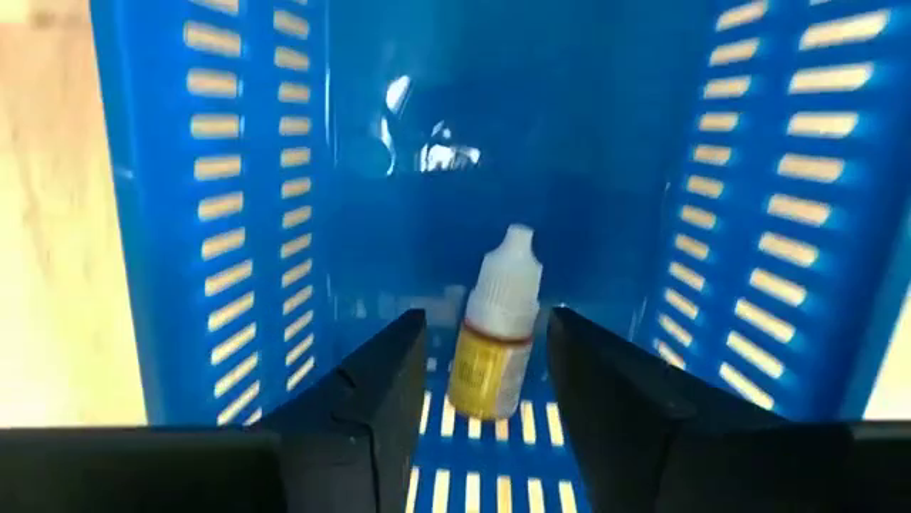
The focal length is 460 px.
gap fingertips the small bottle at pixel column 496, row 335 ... 0.3 cm
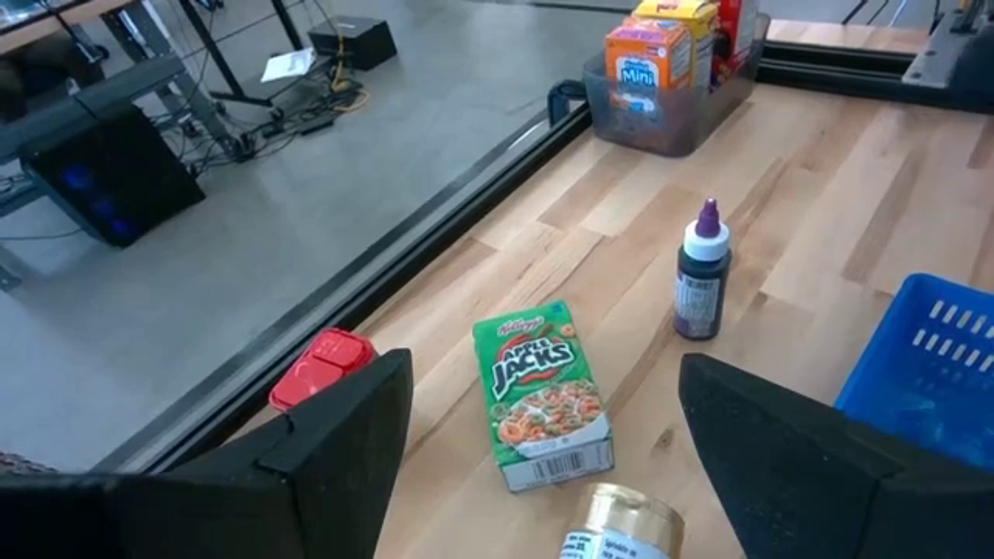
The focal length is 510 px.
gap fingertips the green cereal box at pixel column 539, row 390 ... 22.7 cm
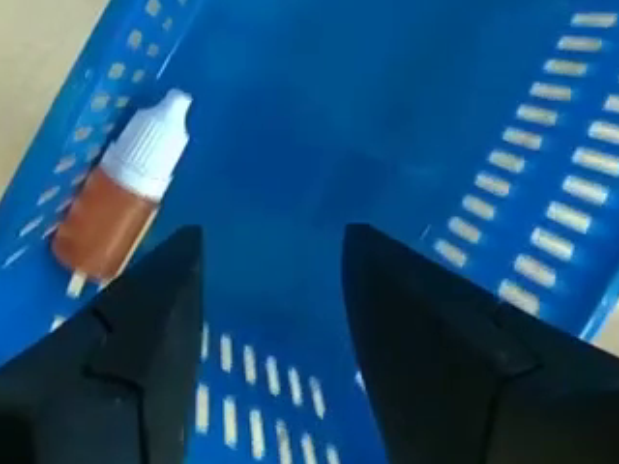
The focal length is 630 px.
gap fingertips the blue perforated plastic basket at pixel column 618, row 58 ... 10.2 cm
